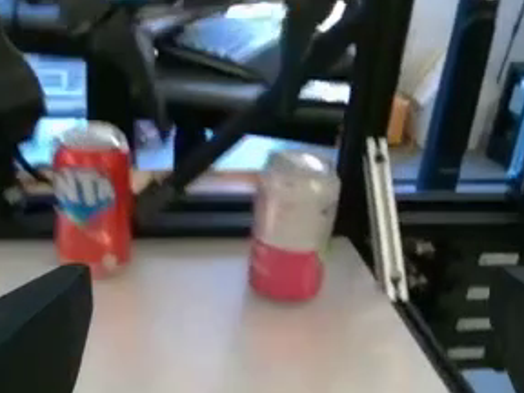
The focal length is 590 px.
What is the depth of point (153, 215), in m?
0.594
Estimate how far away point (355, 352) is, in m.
0.463
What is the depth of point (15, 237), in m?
0.574
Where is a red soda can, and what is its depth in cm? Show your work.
Location: (90, 164)
Edge pixels: (90, 122), (95, 275)
Size in the image = sqrt((95 - 90)**2 + (275 - 122)**2) = 153 px
True size ~ 13.2 cm
Depth = focal length * true size / size in the image = 590 * 13.2 / 153 = 50.9 cm
